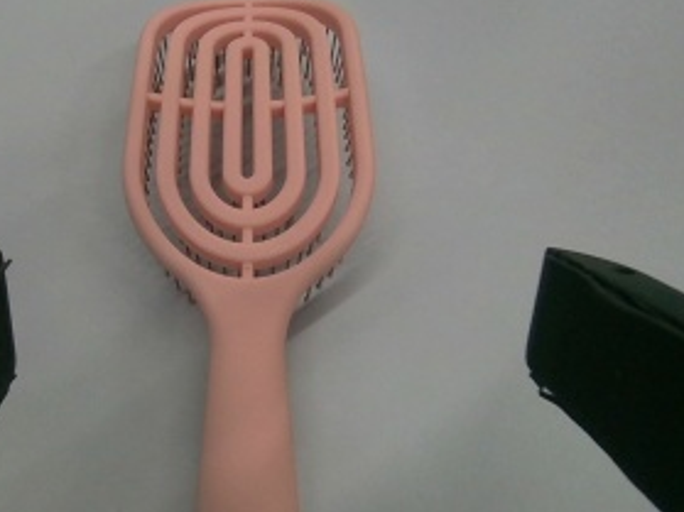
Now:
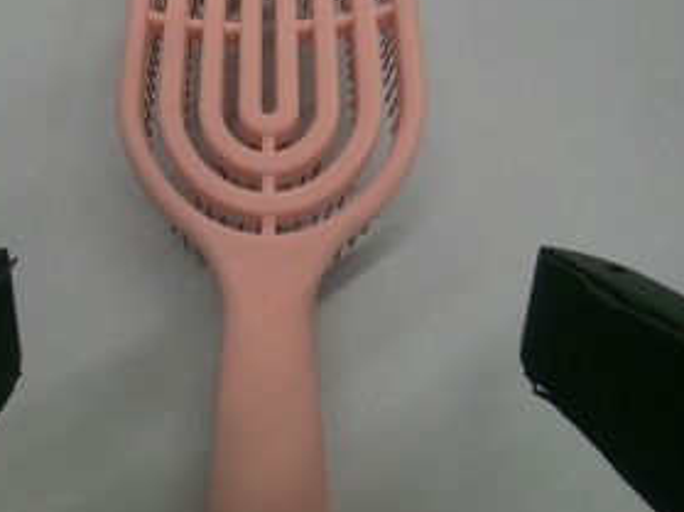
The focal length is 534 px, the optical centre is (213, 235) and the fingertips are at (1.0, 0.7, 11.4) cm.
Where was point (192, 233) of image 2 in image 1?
[183, 277]
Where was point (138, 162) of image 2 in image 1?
[138, 218]
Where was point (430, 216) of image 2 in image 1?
[388, 262]
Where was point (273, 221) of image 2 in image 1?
[251, 267]
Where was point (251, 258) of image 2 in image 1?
[233, 298]
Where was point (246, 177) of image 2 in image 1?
[229, 230]
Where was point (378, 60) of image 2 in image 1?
[338, 132]
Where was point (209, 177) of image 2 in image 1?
[197, 229]
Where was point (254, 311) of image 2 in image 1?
[235, 342]
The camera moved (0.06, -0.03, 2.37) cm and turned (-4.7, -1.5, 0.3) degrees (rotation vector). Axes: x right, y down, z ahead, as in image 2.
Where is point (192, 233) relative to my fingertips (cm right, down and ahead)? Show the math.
Match in image 1: (183, 277)
Lens distortion: small
Corrected for the turn = (183, 277) rotated by (4.7, 1.5, -0.3) degrees = (197, 233)
Disparity in x = 197 - 192 = 5 px, too small to triangulate
Depth by eye: about 12.3 cm
Right of the camera = (x - centre x) * depth / focal length = (192 - 213) * 12.3 / 534 = -0.5 cm
Down from the camera = (y - centre y) * depth / focal length = (233 - 235) * 12.3 / 534 = 0.0 cm
Offset = (right, down, depth) - fingertips = (-0.5, 0.0, 12.3) - (1.0, 0.7, 11.4) = (-1.5, -0.7, 0.9) cm
Between the fingers? maybe
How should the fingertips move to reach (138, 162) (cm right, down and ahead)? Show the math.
Match in image 1: (138, 218)
Lens distortion: small
Corrected for the turn = (138, 218) rotated by (4.7, 1.5, -0.3) degrees = (152, 174)
Disparity in x = 152 - 138 = 14 px
Pixels from centre = 152 - 213 = -61 px
Depth = (focal length * move right - pixels from centre * move ahead) / disparity = (534 * 0.06 - (-61) * 2.37) / 14 = (32.04 - (-144.57)) / 14 = 176.61 / 14 = 12.6 cm
Right of the camera = (x - centre x) * depth / focal length = (138 - 213) * 12.6 / 534 = -1.8 cm
Down from the camera = (y - centre y) * depth / focal length = (162 - 235) * 12.6 / 534 = -1.7 cm
Offset = (right, down, depth) - fingertips = (-1.8, -1.7, 12.6) - (1.0, 0.7, 11.4) = (-2.8, -2.4, 1.2) cm
Between the fingers? no
